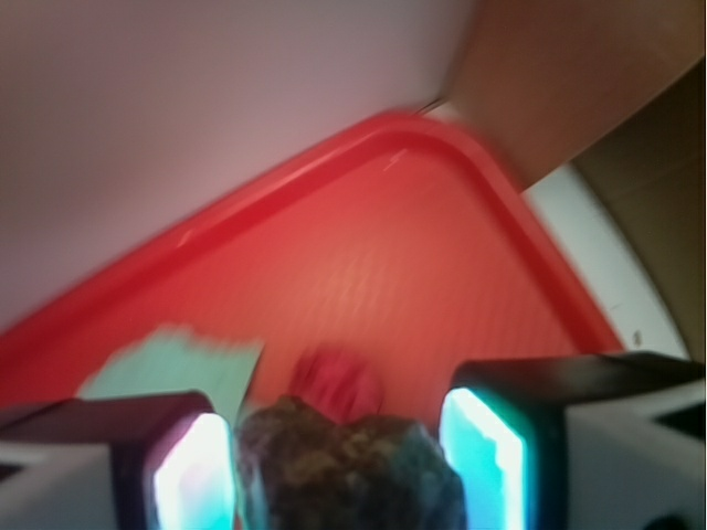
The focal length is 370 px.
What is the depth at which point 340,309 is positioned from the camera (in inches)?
8.19

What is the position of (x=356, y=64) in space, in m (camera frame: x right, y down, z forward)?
(0.010, -0.097, 0.169)

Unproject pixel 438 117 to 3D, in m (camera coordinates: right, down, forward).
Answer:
(0.060, -0.090, 0.211)

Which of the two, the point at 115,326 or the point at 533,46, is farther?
the point at 115,326

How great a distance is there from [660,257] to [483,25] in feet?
0.533

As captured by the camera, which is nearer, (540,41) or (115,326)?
(540,41)

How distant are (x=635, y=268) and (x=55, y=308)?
351mm

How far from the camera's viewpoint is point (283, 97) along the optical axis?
6.53 inches

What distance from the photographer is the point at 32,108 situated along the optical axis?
11.0cm

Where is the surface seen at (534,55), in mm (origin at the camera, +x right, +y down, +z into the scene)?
(85, -92, 148)

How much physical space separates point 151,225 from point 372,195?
0.126 meters

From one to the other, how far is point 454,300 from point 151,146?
0.172 meters

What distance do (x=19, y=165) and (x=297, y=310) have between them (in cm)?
14.2

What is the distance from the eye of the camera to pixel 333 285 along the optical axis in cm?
21.0

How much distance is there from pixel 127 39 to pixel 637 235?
266 millimetres

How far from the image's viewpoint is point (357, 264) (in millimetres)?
211

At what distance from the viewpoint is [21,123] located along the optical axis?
0.112 metres

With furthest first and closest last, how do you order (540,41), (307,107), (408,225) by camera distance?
(408,225) → (307,107) → (540,41)

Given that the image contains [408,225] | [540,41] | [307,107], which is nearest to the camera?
[540,41]

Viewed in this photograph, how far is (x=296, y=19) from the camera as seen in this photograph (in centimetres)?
13.3

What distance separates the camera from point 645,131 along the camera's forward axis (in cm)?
16.4

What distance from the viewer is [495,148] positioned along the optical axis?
20.3cm

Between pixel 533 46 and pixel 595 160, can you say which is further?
pixel 595 160
